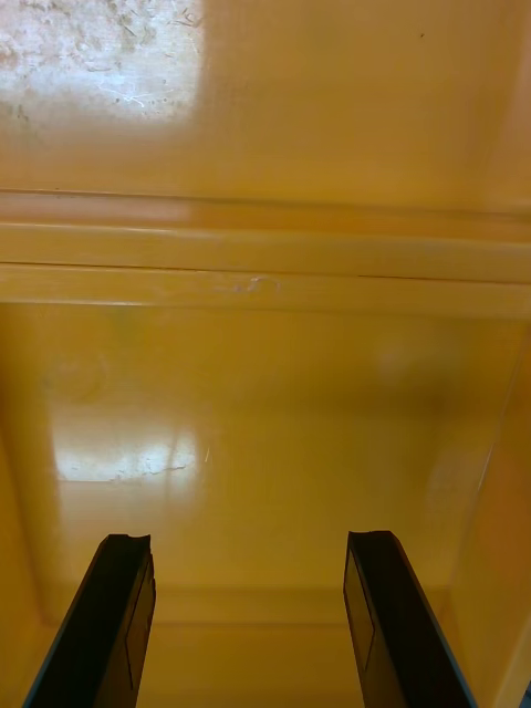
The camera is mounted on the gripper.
| farther target (the surface at (483, 132), the surface at (53, 227)) | The surface at (483, 132). |
| measured depth of the surface at (475, 658) | 28 cm. |
| less depth (the surface at (305, 250) vs the surface at (233, 413)) | The surface at (305, 250). |
| direct distance the surface at (483, 132)–the surface at (475, 658) | 32 cm. |
| camera-to-surface at (251, 135) distance | 20 cm. |
| real distance the surface at (305, 250) to the surface at (251, 135) | 8 cm. |
| lens-to-surface at (349, 250) distance | 16 cm. |
| real distance the surface at (53, 227) to the surface at (233, 413) | 14 cm. |
